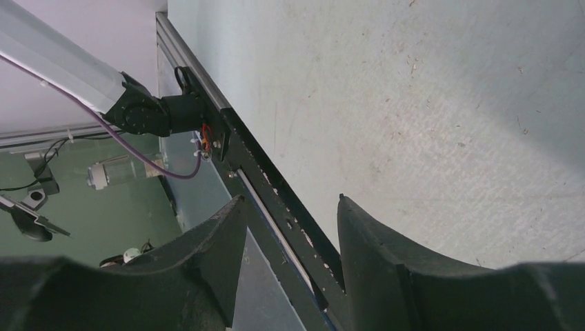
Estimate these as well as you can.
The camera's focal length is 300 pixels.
**Estimate the distance from the camera to the point at (62, 296).**
0.035 m

**Distance from camera: which is greater, the point at (510, 255) or the point at (381, 252)?**
The point at (510, 255)

**Tell me the distance from the viewpoint to the point at (277, 116).**
0.342 m

**How far back from the lens is the point at (457, 20)?**
0.167 m

